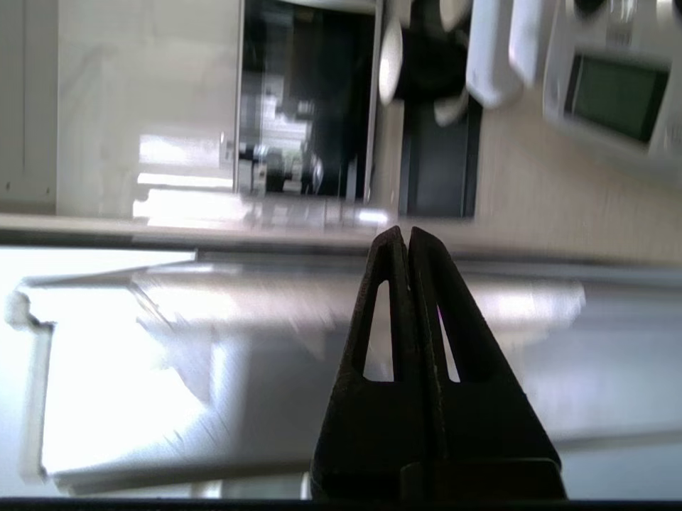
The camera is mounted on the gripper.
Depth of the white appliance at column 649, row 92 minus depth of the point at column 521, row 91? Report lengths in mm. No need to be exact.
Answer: -208
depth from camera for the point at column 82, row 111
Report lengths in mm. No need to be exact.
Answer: 1156
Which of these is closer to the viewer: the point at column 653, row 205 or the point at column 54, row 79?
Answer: point at column 653, row 205
